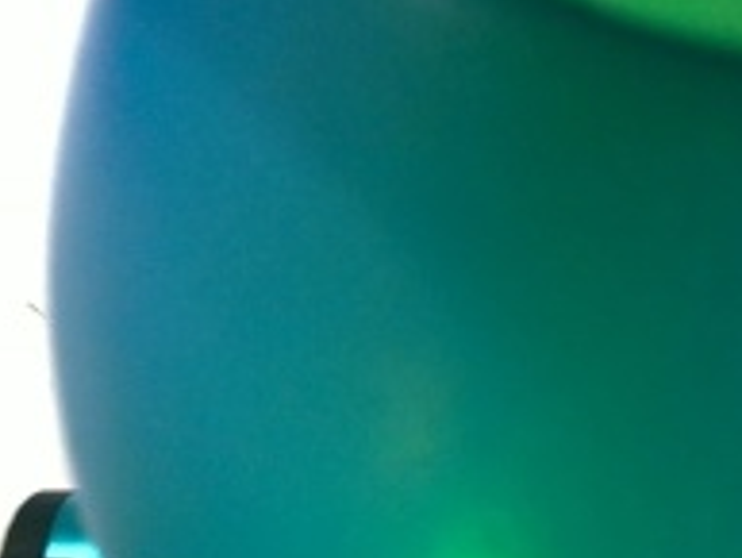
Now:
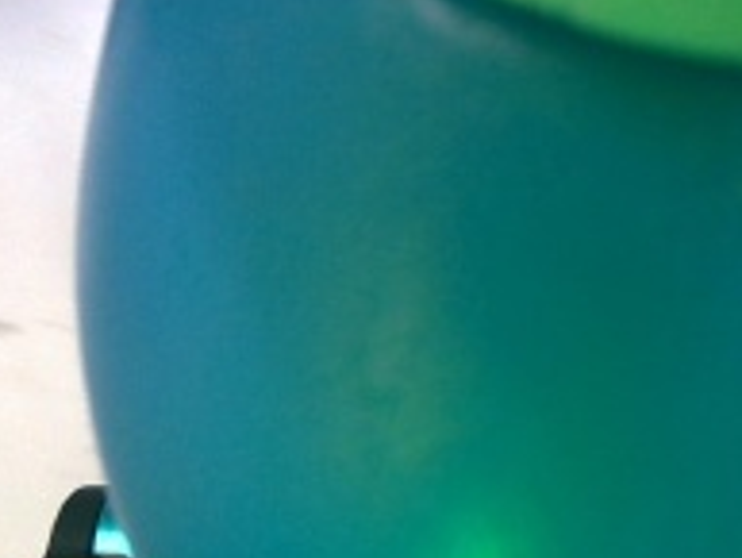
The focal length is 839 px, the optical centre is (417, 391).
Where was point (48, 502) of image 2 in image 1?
out of view
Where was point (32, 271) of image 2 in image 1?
out of view
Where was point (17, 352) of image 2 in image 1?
out of view
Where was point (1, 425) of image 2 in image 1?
out of view
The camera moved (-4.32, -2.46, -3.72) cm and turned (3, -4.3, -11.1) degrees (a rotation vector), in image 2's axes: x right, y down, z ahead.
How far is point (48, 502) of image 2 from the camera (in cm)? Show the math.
Same point in image 1: out of view, so can't triangulate
Depth ≈ 23.6 cm
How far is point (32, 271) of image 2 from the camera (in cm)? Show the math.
Same point in image 1: out of view, so can't triangulate
Depth ≈ 27.1 cm
